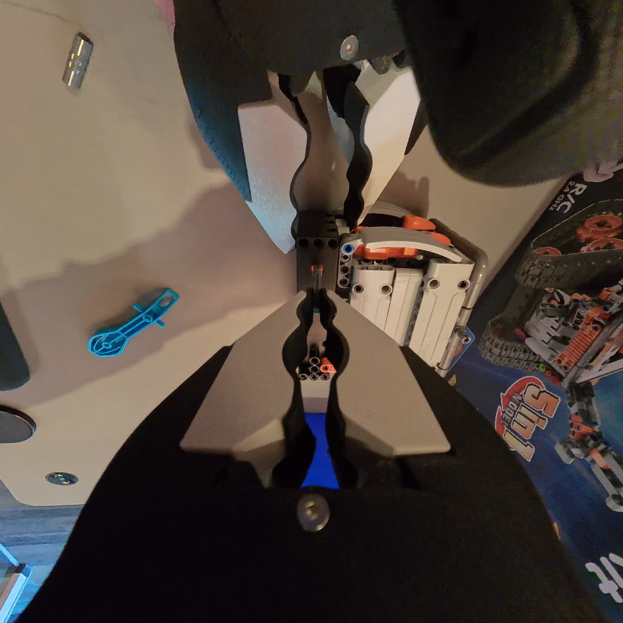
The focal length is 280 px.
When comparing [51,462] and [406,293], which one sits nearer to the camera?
[406,293]

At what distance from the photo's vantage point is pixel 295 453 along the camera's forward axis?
29.5 centimetres

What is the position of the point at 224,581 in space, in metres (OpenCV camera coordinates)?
(-0.013, 0.040, 0.041)

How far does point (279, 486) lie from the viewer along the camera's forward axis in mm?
266

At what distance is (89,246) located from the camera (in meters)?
0.21

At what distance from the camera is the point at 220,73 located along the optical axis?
83 mm

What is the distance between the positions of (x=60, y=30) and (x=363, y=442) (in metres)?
0.24

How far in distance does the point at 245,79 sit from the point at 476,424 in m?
0.12

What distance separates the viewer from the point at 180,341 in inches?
10.58

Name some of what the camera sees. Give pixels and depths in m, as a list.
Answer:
- thin dark axle rod (317,279): 0.150 m
- grey-and-orange brick model (408,296): 0.162 m

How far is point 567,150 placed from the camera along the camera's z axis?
34 millimetres

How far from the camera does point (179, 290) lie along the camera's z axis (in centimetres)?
23.9

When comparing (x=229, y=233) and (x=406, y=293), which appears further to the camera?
(x=229, y=233)

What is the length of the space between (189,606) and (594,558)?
23.9 cm

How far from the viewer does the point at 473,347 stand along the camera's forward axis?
10.76 inches

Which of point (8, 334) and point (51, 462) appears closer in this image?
point (8, 334)

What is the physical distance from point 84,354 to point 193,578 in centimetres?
29.3

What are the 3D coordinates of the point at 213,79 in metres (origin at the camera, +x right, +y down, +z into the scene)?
(-0.028, -0.067, 0.084)
